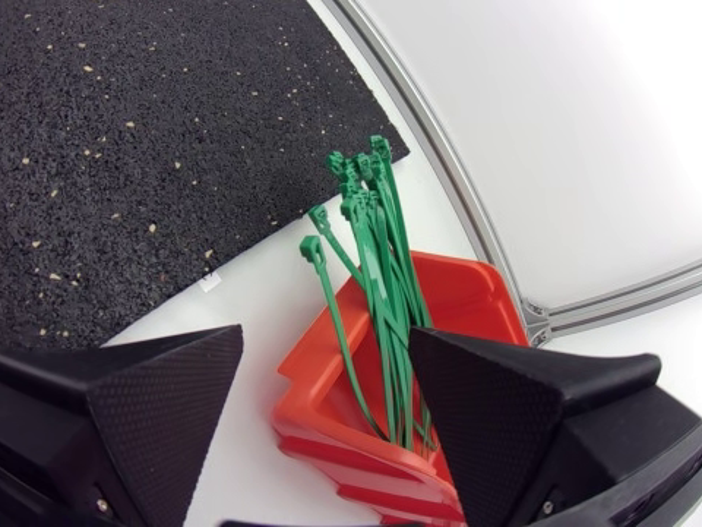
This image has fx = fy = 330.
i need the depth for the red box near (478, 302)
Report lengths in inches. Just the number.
8.7

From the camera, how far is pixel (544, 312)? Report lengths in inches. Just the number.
20.4

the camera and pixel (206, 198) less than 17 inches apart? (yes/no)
yes

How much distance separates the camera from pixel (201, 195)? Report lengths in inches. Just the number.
7.6

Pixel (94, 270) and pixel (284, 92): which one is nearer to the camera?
pixel (94, 270)

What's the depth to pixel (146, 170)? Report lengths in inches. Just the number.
6.6

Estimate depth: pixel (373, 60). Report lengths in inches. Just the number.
17.5

